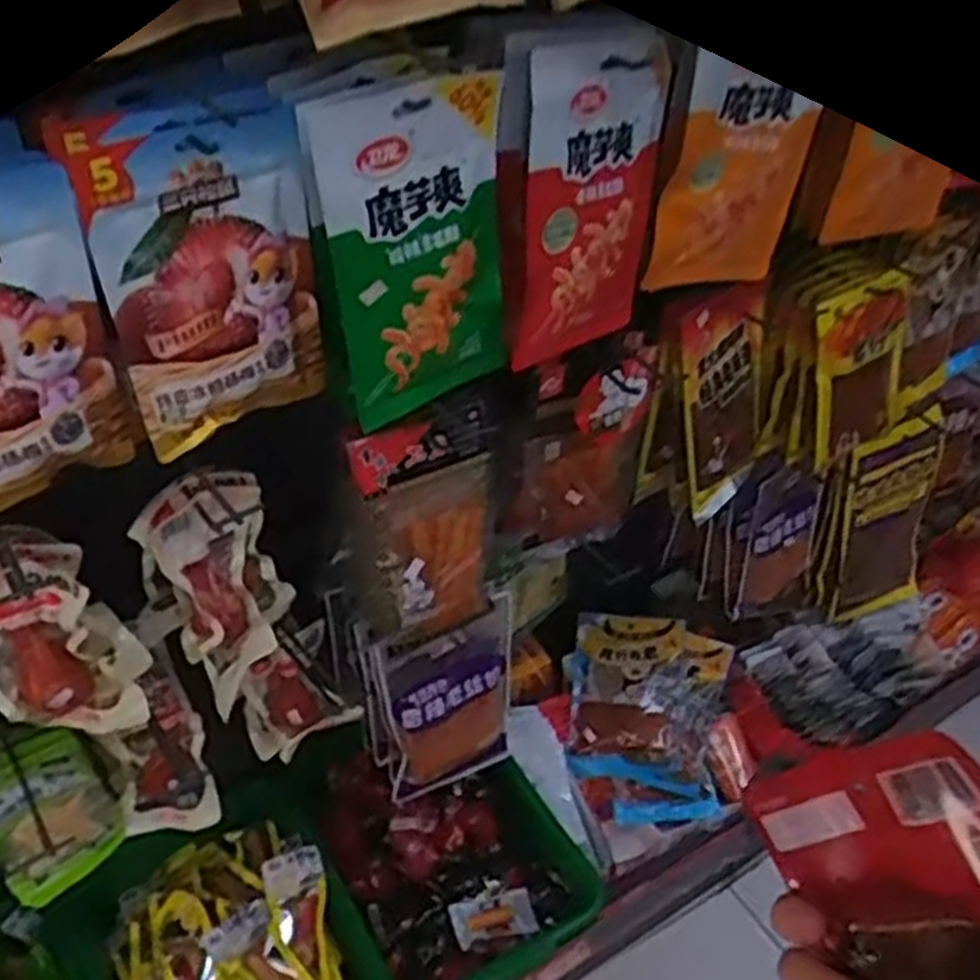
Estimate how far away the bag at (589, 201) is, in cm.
77.1
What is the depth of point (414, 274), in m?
0.675
